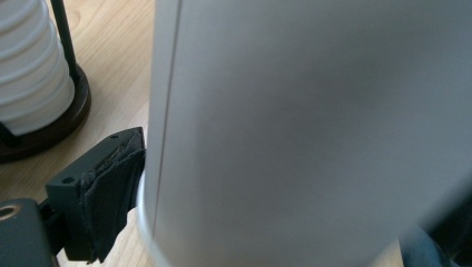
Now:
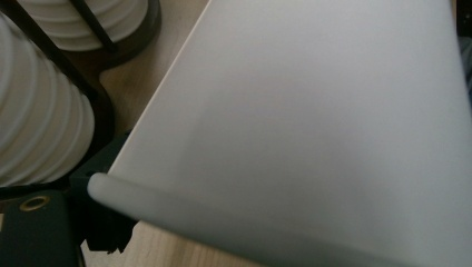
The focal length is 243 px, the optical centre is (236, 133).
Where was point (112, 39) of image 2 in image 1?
[15, 132]
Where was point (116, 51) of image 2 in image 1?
[18, 145]
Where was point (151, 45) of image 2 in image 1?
[70, 138]
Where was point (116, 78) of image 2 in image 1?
[10, 174]
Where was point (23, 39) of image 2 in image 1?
out of view
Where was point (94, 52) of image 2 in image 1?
out of view
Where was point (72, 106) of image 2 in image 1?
out of view
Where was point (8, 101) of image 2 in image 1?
out of view
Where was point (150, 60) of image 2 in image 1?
[63, 155]
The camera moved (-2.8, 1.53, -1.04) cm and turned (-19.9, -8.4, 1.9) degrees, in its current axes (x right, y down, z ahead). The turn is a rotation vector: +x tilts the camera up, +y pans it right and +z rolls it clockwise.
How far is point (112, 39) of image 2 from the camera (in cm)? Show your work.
In image 1: (15, 132)
Lens distortion: small
Without the rotation = (15, 132) rotated by (19.9, 8.4, -1.9) degrees = (62, 56)
Disparity in x = 62 - 112 = -50 px
Pixels from centre = 62 - 236 = -174 px
Depth = (focal length * move right - pixels from centre * move ahead) / disparity = (243 * (-2.8) - (-174) * (-1.04)) / (-50) = (-680.4 - 180.96) / (-50) = -861.36 / (-50) = 17.2 cm
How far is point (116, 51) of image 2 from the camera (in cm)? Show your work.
In image 1: (18, 145)
Lens distortion: small
Without the rotation = (18, 145) rotated by (19.9, 8.4, -1.9) degrees = (68, 68)
Disparity in x = 68 - 116 = -48 px
Pixels from centre = 68 - 236 = -168 px
Depth = (focal length * move right - pixels from centre * move ahead) / disparity = (243 * (-2.8) - (-168) * (-1.04)) / (-48) = (-680.4 - 174.72) / (-48) = -855.12 / (-48) = 17.8 cm
